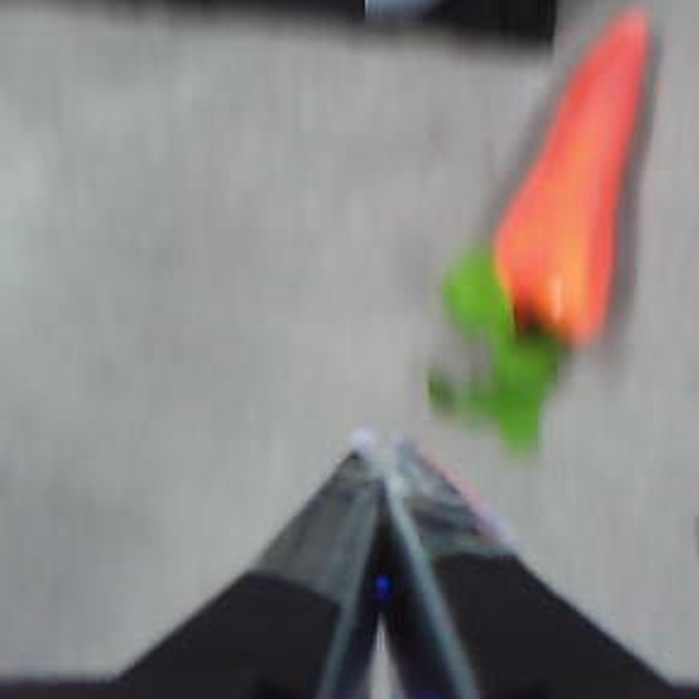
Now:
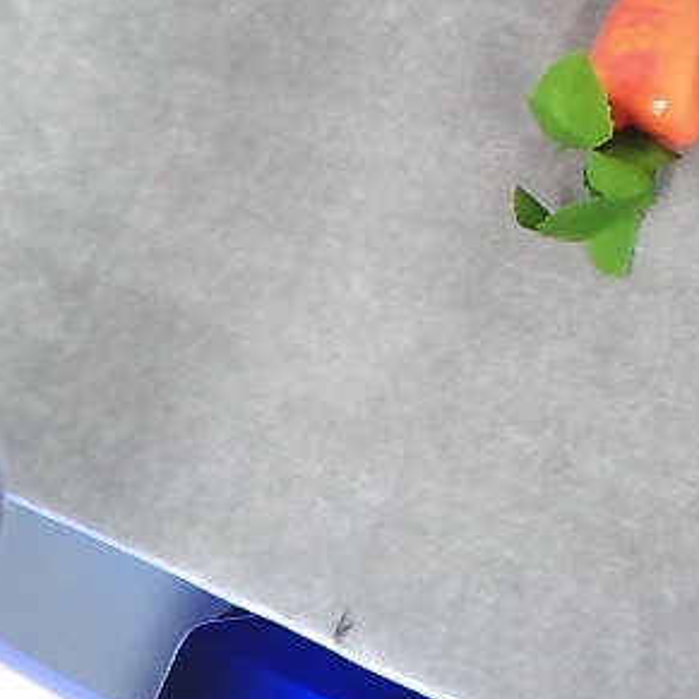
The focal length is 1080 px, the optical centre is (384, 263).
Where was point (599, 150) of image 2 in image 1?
[504, 337]
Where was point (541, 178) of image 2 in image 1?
[453, 366]
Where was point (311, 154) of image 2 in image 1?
[234, 347]
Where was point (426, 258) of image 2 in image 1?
[345, 444]
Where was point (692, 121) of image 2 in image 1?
[587, 311]
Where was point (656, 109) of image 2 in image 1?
[555, 301]
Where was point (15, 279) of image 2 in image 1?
out of view
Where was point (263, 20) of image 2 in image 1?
[189, 223]
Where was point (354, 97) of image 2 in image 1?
[275, 293]
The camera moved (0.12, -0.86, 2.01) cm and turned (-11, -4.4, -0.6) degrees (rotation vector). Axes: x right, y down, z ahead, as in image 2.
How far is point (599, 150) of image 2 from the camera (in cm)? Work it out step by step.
Match in image 1: (504, 337)
Lens distortion: small
With the camera's turn undone = (504, 337) rotated by (11, 4.4, 0.6) degrees = (590, 130)
Parallax in y = 130 - 150 = -20 px
Pixels from centre = 130 - 263 = -133 px
Depth = (focal length × move down - pixels from centre × move ahead) / parallax = (1080 × (-0.86) - (-133) × 2.01) / (-20) = (-928.8 - (-267.33)) / (-20) = -661.47 / (-20) = 33.1 cm
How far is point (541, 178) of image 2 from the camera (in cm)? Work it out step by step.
Match in image 1: (453, 366)
Lens distortion: small
With the camera's turn undone = (453, 366) rotated by (11, 4.4, 0.6) degrees = (537, 159)
Parallax in y = 159 - 178 = -19 px
Pixels from centre = 159 - 263 = -104 px
Depth = (focal length × move down - pixels from centre × move ahead) / parallax = (1080 × (-0.86) - (-104) × 2.01) / (-19) = (-928.8 - (-209.04)) / (-19) = -719.76 / (-19) = 37.9 cm
